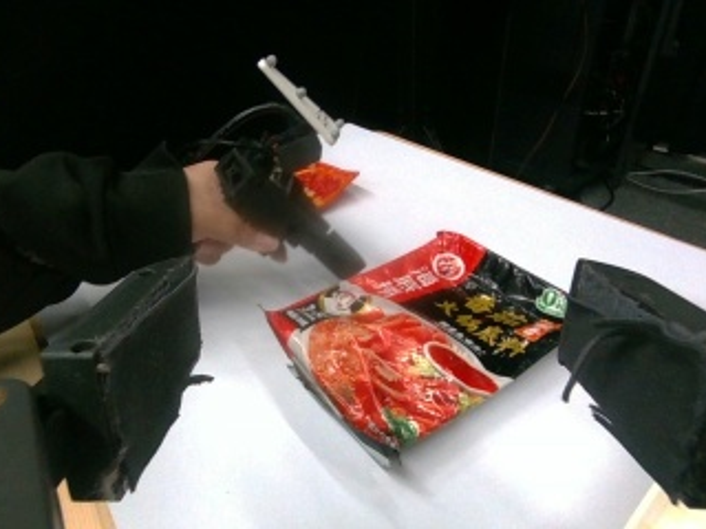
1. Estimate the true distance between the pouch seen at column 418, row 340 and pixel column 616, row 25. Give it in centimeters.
200.0 centimeters.
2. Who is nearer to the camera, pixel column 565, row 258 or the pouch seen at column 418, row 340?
The pouch seen at column 418, row 340.
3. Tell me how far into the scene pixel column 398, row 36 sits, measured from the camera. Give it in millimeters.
1549 millimeters.
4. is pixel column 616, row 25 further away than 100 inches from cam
No.
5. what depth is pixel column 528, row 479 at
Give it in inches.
10.7 inches.
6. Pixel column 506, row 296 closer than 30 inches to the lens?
Yes.
